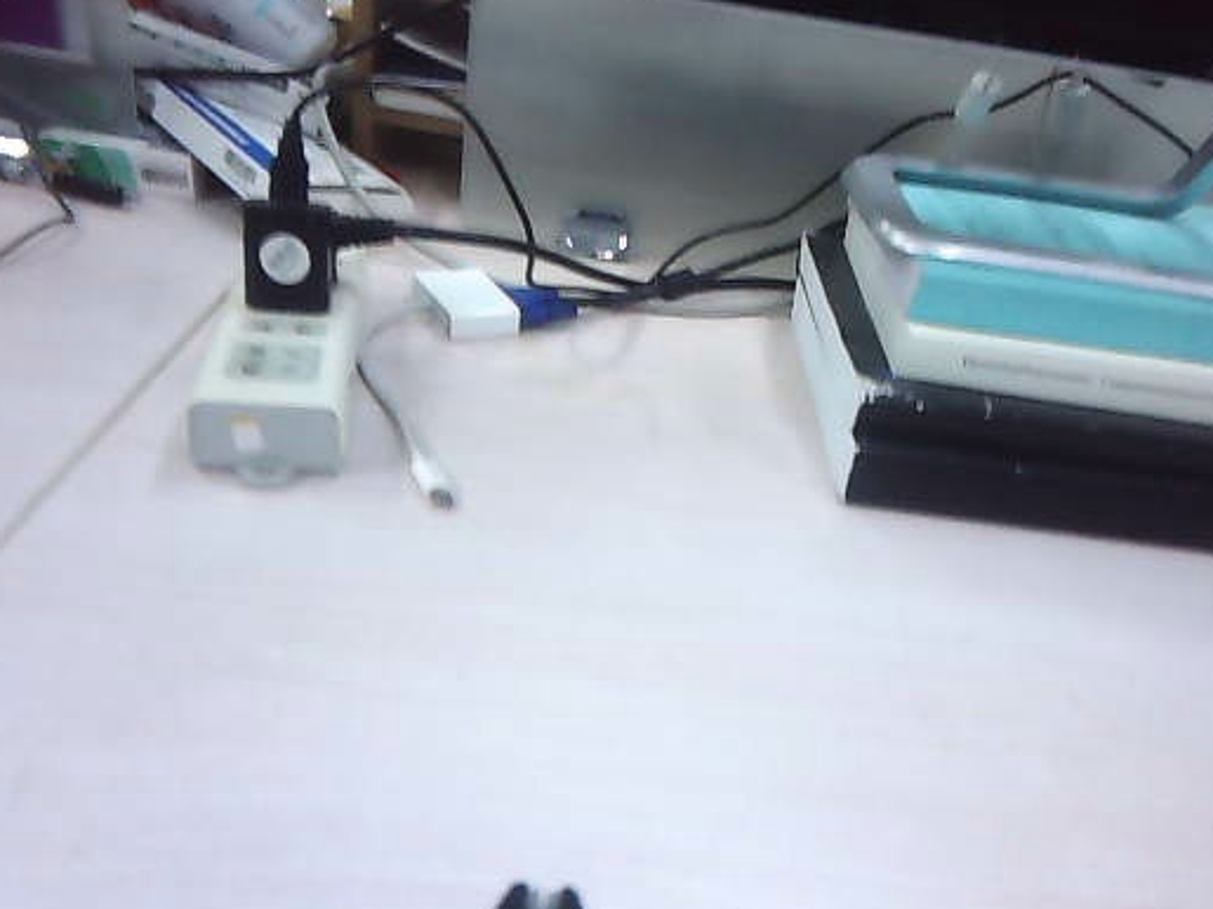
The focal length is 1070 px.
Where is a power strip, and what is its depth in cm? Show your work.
Pixel: (267, 420)
Edge pixels: (201, 373), (350, 392)
Size in pixels = √((350 − 201)² + (392 − 373)²) = 150 px
Physical size ≈ 5.7 cm
Depth = focal length × physical size ÷ size in pixels = 1070 × 5.7 ÷ 150 = 40.7 cm
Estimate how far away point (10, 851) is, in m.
0.271
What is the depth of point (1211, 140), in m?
0.560
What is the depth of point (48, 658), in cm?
32.9
